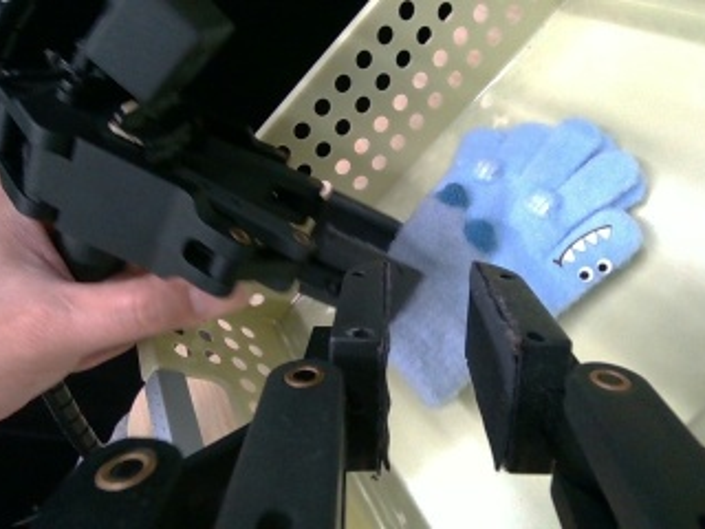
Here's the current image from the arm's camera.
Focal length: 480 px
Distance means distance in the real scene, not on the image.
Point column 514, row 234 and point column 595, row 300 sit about 1.6 in from each other.
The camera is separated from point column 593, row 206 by 7.2 in.
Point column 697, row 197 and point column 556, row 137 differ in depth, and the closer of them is point column 697, row 197.
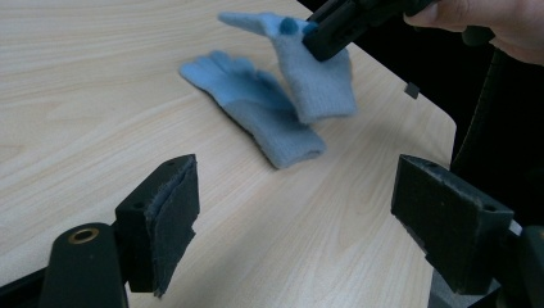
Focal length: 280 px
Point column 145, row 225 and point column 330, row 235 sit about 5.8 in from each other.
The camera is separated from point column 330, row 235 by 7.5 in.
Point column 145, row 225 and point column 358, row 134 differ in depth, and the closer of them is point column 145, row 225.
